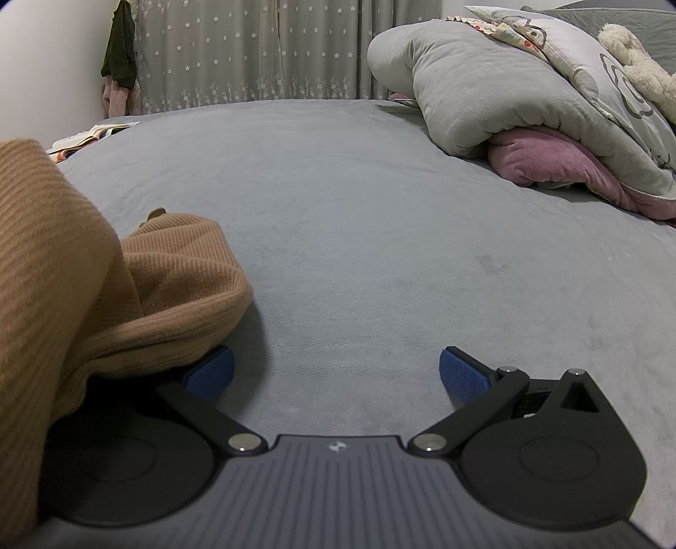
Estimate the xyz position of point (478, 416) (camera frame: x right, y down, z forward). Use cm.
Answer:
(3.3, 3.3, 6.5)

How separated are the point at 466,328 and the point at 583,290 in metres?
0.115

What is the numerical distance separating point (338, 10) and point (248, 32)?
2.143ft

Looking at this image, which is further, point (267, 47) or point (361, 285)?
point (267, 47)

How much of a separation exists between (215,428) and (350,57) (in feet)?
7.855

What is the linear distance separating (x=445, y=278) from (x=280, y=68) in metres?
2.268

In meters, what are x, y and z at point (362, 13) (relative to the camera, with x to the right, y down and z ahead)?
(0.157, -1.856, 1.633)

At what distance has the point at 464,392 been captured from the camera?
100 millimetres

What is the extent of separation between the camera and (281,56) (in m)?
1.790

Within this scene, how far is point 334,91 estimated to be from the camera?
6.521 ft

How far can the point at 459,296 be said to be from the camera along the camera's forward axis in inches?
6.90

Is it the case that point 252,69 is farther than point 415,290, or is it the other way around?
point 252,69

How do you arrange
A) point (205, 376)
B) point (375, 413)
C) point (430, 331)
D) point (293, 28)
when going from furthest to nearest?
point (293, 28), point (430, 331), point (375, 413), point (205, 376)

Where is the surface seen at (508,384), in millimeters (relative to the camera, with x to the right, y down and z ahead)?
(48, 31, 78)

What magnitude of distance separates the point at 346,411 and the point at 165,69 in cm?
264.2

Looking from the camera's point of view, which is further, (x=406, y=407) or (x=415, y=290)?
(x=415, y=290)

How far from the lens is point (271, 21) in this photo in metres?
1.620

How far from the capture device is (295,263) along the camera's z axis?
0.196 meters

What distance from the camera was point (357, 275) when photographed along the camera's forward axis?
18.8 cm

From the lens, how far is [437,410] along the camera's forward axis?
0.120m

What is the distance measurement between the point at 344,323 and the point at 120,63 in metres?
2.539

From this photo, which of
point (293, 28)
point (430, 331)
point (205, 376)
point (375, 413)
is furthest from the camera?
point (293, 28)

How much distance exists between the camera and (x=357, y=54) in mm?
1830
